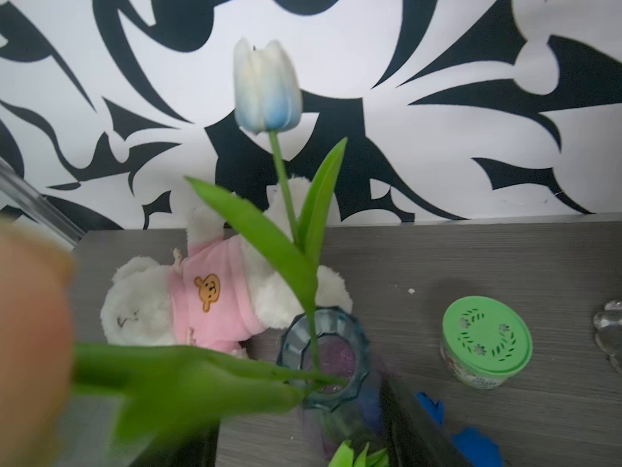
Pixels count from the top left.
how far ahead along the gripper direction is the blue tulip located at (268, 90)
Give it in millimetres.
About 81mm.
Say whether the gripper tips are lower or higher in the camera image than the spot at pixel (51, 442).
Higher.
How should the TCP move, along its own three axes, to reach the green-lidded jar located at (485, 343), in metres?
Right 0.151m / down 0.094m / forward 0.105m.
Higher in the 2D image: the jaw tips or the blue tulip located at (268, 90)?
The blue tulip located at (268, 90).
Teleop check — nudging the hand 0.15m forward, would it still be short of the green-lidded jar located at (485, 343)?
No.
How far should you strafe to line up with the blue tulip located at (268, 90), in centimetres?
Left 2.3cm.
